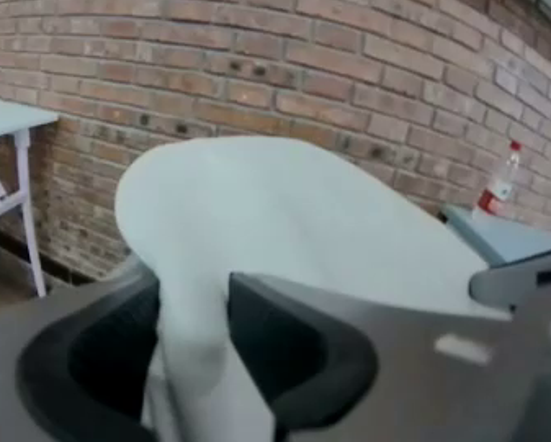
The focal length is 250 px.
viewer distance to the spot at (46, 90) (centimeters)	45.4
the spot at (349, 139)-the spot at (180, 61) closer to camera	spot at (180, 61)
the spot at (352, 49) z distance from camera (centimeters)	51.0
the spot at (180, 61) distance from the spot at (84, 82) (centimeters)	30.4
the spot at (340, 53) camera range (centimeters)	51.2
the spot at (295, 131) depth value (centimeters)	59.7
